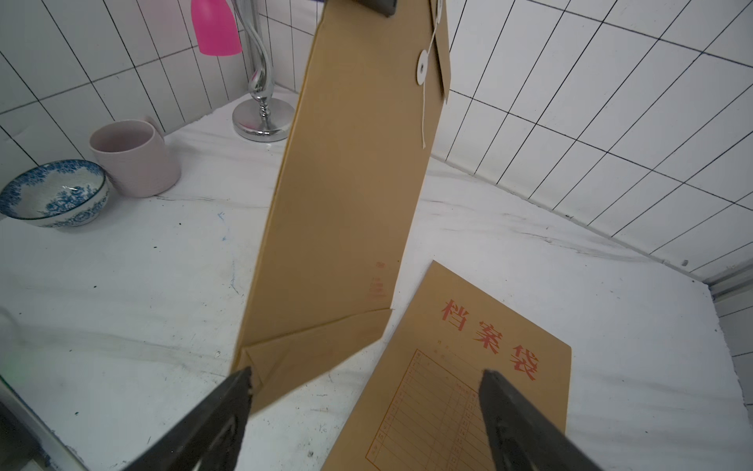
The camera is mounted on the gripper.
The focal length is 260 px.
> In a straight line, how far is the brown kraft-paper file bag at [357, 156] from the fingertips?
4.5 inches
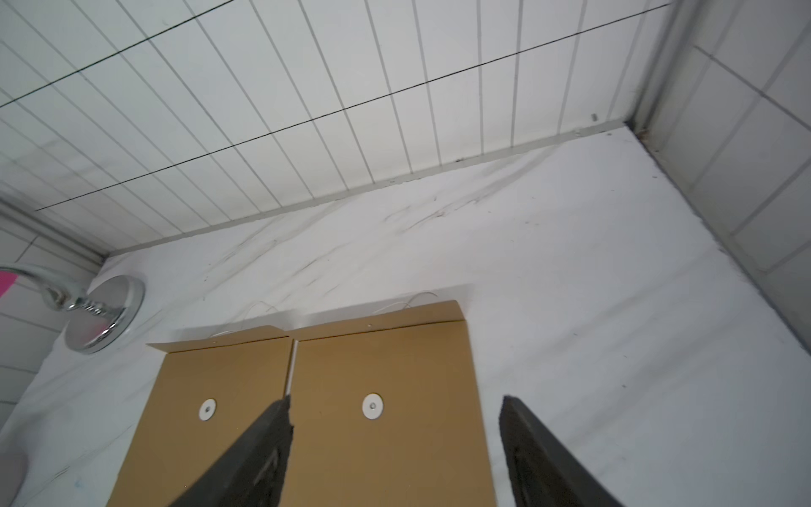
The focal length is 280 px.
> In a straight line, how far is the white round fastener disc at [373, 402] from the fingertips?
10.8 inches
